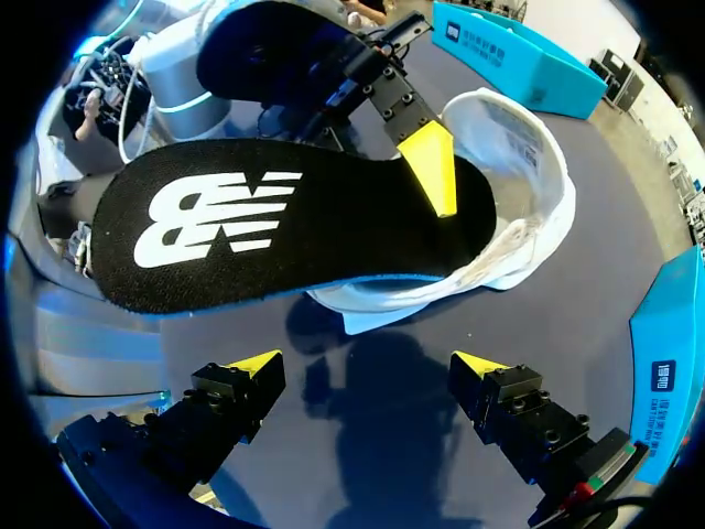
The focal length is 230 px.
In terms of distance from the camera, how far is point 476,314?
0.647 ft

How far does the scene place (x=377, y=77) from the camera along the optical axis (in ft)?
0.301

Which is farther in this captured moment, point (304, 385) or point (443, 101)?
point (443, 101)

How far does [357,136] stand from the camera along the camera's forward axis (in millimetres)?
265

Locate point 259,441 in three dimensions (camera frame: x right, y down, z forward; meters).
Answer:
(-0.112, 0.176, 0.172)

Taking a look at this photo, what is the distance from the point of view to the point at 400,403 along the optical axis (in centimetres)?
18.0

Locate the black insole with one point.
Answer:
(286, 220)

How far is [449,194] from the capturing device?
0.092m

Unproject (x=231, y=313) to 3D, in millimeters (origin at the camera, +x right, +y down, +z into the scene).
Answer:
(-143, 45, 212)

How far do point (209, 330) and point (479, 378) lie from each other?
0.256 metres

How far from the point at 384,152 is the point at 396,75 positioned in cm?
17.0

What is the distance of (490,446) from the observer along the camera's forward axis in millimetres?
158

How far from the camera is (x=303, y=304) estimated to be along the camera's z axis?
0.210 metres

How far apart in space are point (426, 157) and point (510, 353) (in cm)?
19.6

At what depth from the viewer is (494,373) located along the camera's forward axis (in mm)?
70

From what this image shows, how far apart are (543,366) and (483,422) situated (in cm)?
18.2

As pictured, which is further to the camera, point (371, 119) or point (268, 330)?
point (371, 119)

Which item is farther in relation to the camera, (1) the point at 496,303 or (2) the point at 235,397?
(1) the point at 496,303
